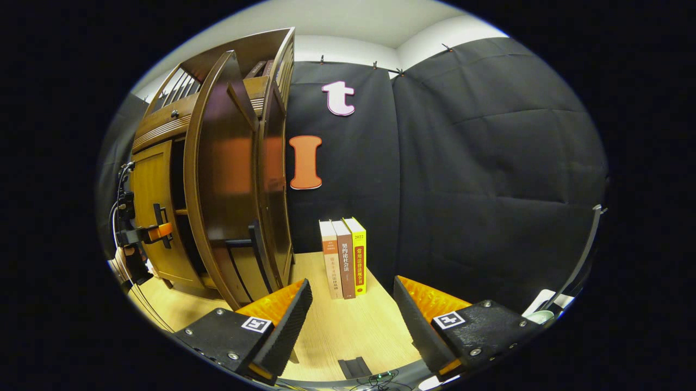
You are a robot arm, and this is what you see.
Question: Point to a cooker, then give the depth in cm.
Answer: no cooker in this image

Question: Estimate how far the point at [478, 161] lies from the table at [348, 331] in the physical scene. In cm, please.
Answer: 87.4

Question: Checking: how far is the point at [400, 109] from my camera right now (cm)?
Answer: 103.0

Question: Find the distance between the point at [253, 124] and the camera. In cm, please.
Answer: 28.5

